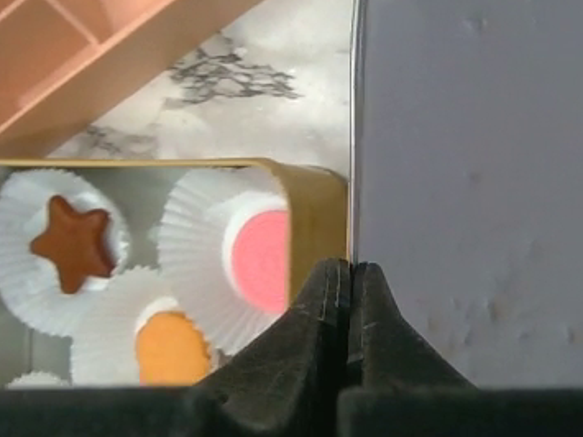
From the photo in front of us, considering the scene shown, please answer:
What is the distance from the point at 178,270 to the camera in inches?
11.53

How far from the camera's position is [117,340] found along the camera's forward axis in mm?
323

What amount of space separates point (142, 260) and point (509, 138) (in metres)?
0.211

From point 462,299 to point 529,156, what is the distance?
4.1 centimetres

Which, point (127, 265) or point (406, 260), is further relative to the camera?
point (127, 265)

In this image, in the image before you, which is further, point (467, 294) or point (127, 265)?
point (127, 265)

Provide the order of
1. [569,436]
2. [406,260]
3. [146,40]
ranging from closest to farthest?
1. [569,436]
2. [406,260]
3. [146,40]

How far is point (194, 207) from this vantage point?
295 mm

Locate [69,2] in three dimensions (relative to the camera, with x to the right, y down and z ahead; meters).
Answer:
(-0.095, -0.094, 0.289)

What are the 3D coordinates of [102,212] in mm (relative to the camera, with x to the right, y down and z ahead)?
(-90, -3, 326)

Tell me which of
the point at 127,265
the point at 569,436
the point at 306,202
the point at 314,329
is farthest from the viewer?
the point at 127,265

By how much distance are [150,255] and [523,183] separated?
0.208 meters

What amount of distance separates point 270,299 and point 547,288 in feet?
0.472

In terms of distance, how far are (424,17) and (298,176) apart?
4.28 inches

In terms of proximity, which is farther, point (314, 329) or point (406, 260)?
point (406, 260)

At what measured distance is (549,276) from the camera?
0.539 feet

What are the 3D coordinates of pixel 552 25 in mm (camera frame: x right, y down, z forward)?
(68, -51, 159)

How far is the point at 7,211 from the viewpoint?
33.8 centimetres

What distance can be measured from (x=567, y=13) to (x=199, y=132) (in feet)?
0.646

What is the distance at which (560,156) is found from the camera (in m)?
0.163

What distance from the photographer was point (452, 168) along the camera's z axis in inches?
6.00

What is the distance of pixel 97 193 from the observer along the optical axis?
32.2 cm

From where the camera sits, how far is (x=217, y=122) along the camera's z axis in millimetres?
314
